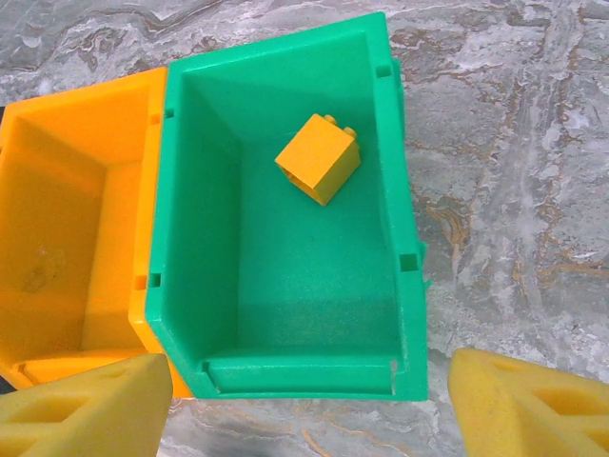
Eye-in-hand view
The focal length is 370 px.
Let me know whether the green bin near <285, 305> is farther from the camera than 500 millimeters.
no
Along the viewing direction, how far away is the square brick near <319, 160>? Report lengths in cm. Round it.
22
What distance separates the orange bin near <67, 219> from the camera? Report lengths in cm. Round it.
26
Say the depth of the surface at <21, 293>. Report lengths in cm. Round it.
22
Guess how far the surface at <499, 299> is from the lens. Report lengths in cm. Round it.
20
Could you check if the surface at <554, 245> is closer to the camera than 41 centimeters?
yes
